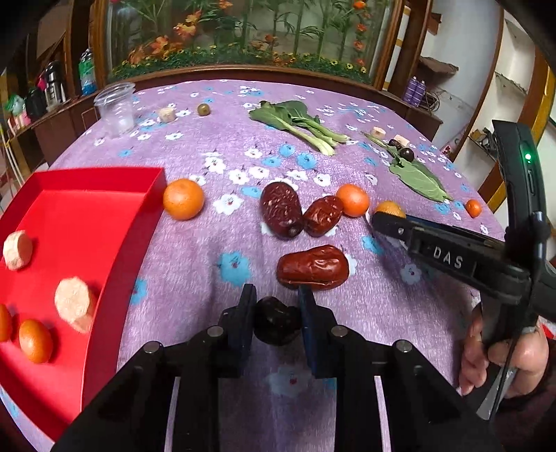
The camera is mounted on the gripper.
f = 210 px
To end up at the purple flowered cloth at (197, 264), should the red tray at (99, 240) be nudged left or right?
1. right
2. left

1

Direction in the image for moving the small orange at (184, 196) to the purple flowered cloth at (197, 264)? Select up or down.
1. up
2. down

2

Moving the red tray at (99, 240) toward the glossy dark jujube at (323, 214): is that a move to the left or to the right in this view?
1. left
2. right

2

Where the red tray at (99, 240) is the reference, is the small orange at (184, 196) right or left of it in the photo?
1. left
2. right

2

Is the width of the glossy dark jujube over 4 cm?
1. No
2. Yes

1

